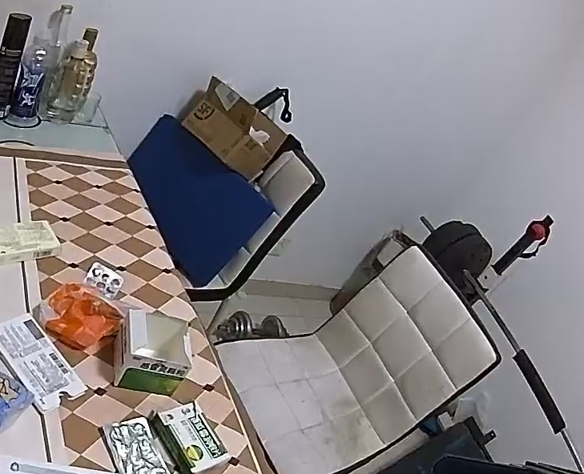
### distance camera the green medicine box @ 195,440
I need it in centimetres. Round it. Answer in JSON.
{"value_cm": 60}

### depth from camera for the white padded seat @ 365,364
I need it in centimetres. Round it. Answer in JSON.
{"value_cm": 137}

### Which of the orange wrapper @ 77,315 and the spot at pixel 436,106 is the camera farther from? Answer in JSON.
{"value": "spot at pixel 436,106"}

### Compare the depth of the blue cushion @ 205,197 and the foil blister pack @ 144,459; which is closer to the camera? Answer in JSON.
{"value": "foil blister pack"}

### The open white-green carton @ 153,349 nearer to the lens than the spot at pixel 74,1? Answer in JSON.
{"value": true}

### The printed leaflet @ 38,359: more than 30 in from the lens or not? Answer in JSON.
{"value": false}

